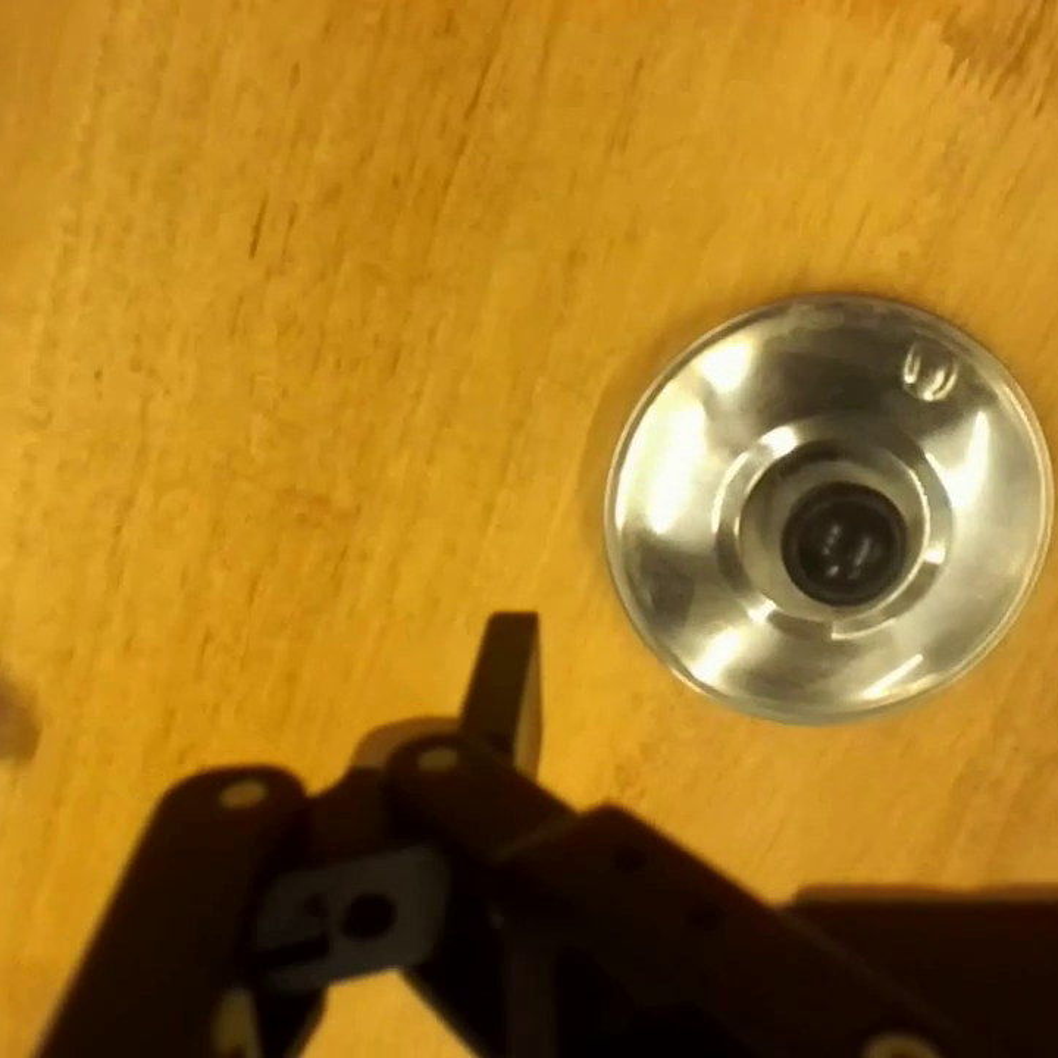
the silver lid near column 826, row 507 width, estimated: 4 inches.
